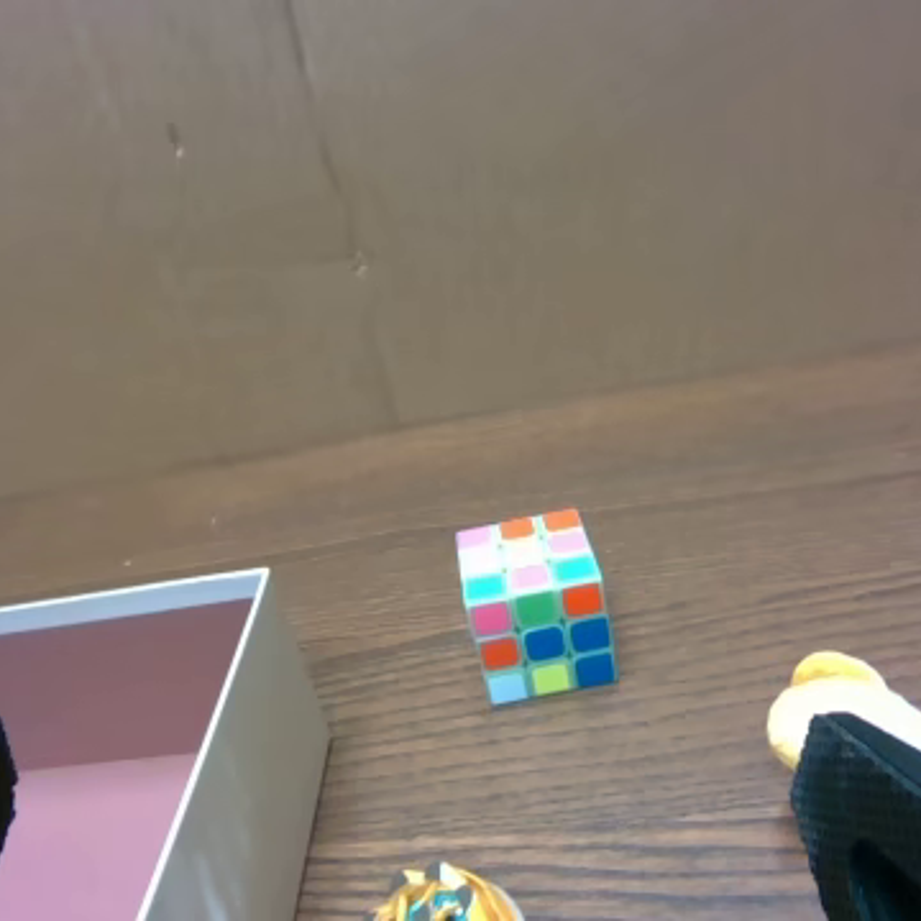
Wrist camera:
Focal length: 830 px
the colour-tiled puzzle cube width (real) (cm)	5
